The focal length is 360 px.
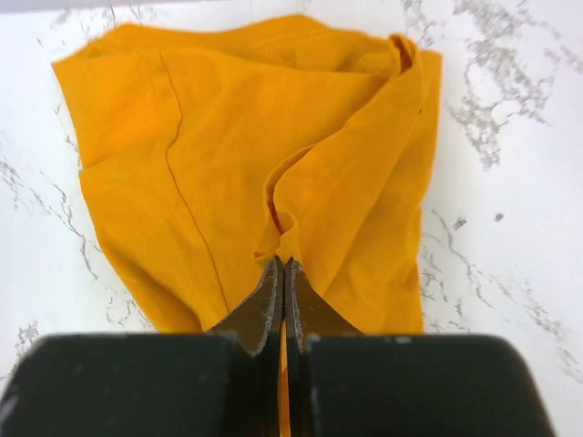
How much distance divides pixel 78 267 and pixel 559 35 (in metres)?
0.364

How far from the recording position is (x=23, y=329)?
22.0cm

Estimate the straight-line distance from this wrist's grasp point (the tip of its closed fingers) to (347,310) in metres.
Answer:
0.069

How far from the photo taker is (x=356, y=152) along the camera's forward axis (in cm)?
20.1

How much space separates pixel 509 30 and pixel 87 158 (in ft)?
0.986

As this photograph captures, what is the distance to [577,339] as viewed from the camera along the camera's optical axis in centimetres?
21.8

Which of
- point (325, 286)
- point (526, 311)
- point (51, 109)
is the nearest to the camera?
point (325, 286)

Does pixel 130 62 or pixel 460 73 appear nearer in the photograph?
pixel 130 62

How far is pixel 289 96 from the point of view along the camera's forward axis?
0.215 m

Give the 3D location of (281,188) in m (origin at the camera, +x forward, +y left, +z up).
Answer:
(0.198, 0.004, 0.017)

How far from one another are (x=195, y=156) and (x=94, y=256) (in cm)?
9.3

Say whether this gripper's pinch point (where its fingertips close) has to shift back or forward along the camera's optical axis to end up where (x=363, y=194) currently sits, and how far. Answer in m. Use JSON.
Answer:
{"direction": "forward", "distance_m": 0.053}

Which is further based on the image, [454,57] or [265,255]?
[454,57]

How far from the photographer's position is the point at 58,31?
25.0cm

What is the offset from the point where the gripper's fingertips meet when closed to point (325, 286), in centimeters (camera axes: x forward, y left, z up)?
(4.6, -2.2, -1.6)

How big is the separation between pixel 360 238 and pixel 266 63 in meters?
0.129

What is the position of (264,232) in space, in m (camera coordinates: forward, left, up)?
(0.207, 0.015, -0.008)

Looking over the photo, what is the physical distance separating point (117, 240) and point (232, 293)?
3.05 inches

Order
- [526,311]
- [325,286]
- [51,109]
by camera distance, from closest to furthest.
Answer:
[325,286]
[526,311]
[51,109]

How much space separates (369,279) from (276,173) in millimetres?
81

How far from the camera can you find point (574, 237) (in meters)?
0.228

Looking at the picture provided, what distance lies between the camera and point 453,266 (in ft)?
0.739

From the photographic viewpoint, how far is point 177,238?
21.0cm

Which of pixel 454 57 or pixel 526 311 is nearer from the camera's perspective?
pixel 526 311

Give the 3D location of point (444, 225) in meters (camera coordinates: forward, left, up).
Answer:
(0.229, -0.100, -0.004)

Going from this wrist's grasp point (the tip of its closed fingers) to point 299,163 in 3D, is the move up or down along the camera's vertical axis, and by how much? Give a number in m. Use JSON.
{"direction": "up", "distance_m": 0.052}

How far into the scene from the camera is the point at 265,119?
21.6 centimetres
